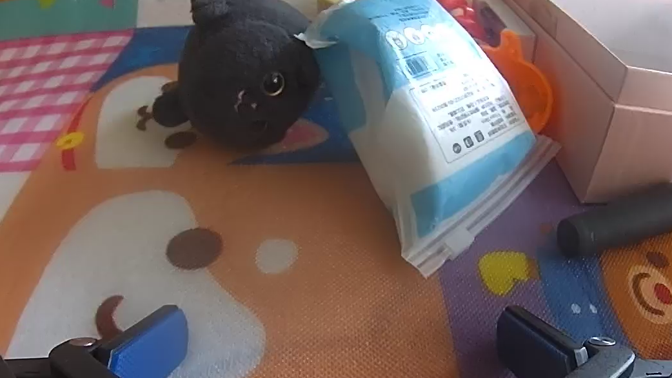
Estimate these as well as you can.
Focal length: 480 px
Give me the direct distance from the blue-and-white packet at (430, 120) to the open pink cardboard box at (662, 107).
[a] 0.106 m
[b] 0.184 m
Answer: a
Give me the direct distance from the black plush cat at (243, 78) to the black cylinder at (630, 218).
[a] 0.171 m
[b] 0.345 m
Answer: a
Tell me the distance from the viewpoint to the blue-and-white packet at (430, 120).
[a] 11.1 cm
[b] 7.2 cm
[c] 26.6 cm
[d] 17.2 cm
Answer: d
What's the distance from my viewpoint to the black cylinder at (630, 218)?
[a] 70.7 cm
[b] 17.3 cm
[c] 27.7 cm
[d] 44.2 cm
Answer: b
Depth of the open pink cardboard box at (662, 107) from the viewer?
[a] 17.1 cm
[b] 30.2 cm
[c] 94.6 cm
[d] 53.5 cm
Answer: a
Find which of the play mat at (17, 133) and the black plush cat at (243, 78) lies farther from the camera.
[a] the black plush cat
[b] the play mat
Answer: b
